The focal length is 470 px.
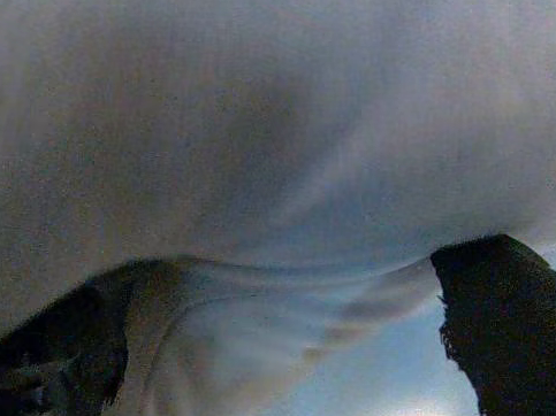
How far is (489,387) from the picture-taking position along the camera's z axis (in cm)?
7.7

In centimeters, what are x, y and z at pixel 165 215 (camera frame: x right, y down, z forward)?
(-1.6, 0.1, 6.6)

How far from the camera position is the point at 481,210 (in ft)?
0.263

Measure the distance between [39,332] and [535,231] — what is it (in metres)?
0.084

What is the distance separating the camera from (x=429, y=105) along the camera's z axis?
69 mm

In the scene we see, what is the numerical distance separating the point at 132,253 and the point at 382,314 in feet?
0.204

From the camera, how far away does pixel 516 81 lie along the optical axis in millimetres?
73

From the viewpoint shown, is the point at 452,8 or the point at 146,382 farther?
the point at 146,382

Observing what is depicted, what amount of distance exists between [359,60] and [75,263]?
4.8 cm

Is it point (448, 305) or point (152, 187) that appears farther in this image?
point (448, 305)

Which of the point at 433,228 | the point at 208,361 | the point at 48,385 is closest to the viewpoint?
the point at 48,385

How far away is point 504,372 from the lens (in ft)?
0.241

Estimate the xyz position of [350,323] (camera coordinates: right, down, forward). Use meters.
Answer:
(0.017, 0.027, 0.110)

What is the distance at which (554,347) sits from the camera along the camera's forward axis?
0.064m

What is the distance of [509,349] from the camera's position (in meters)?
0.073

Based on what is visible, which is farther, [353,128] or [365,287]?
[365,287]

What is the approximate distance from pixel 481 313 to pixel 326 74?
0.047 metres

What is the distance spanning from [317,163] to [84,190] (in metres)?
0.032

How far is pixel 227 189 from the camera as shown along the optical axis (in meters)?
0.066

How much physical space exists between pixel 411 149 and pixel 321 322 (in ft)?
0.170

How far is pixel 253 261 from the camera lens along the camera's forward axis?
8.2 cm

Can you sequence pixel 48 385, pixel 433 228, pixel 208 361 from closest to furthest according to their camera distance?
pixel 48 385
pixel 433 228
pixel 208 361

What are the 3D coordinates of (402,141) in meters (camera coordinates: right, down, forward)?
(0.018, -0.010, 0.069)
